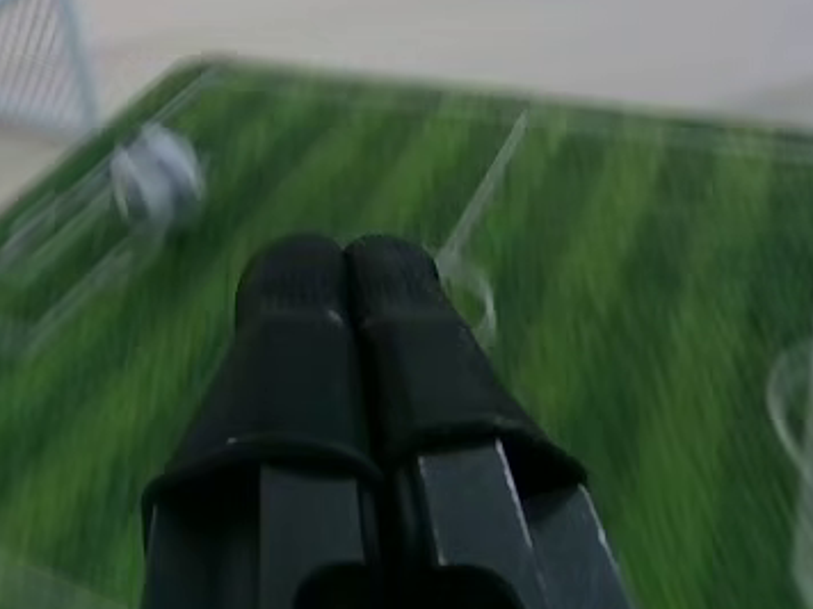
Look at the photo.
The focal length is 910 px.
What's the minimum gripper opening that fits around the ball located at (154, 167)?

2.2 centimetres

